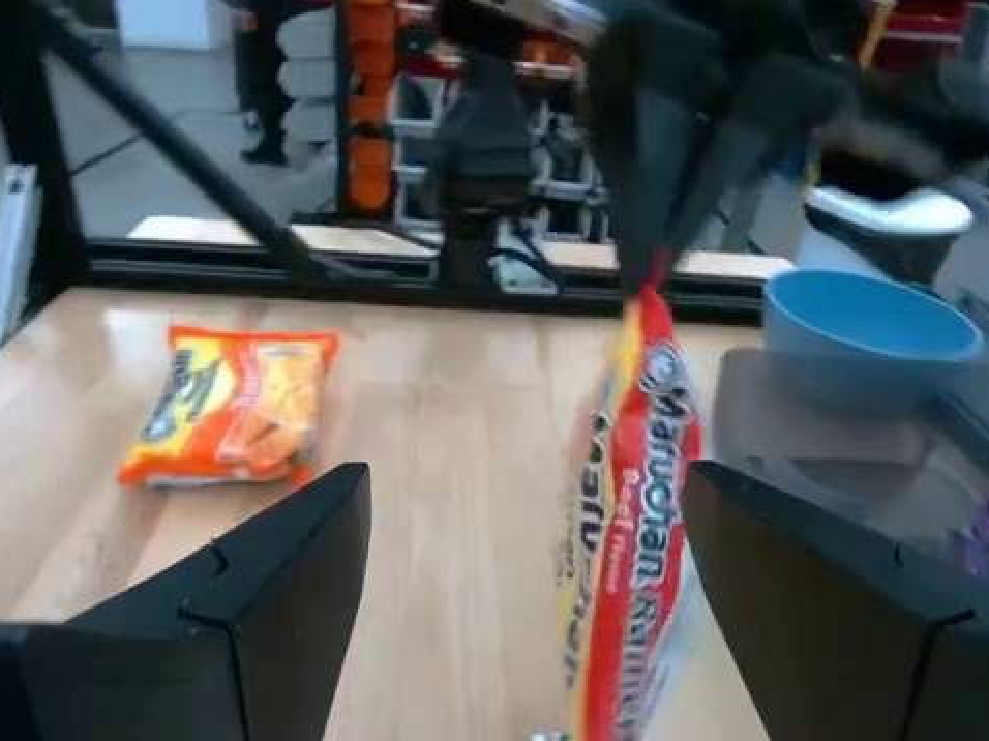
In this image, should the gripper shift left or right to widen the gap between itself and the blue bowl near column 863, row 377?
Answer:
Left.
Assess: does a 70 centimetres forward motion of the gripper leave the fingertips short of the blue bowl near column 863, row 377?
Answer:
No.
